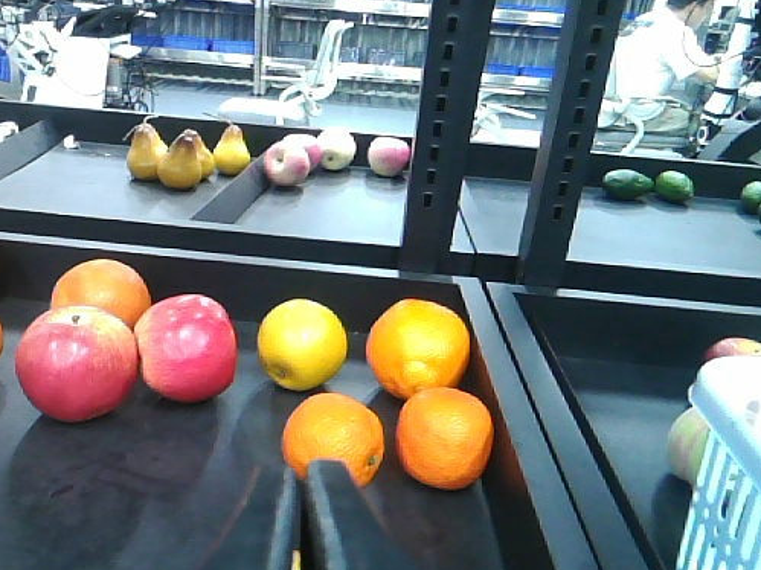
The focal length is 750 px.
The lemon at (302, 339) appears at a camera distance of 67 cm.
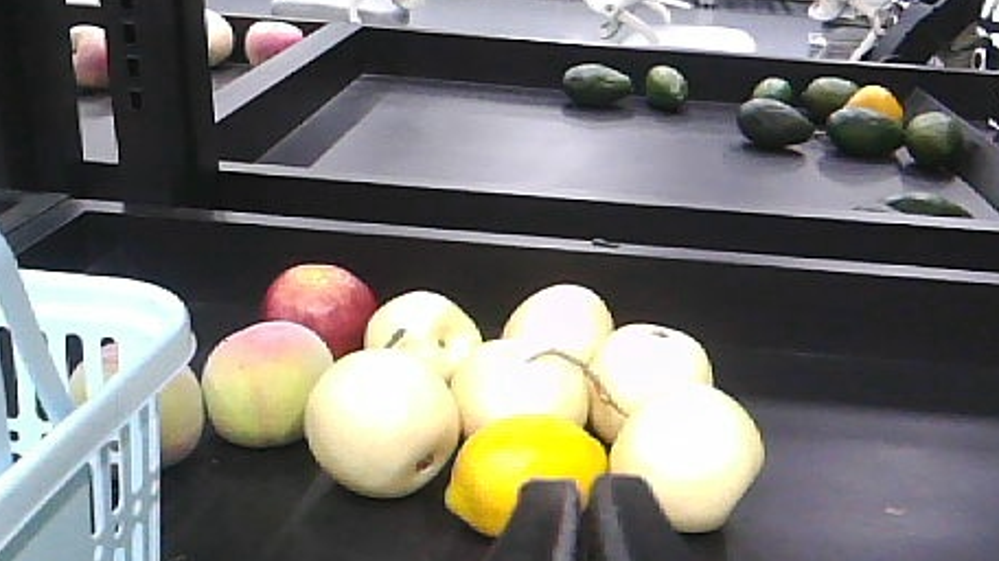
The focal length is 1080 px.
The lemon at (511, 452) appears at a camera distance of 57 cm.
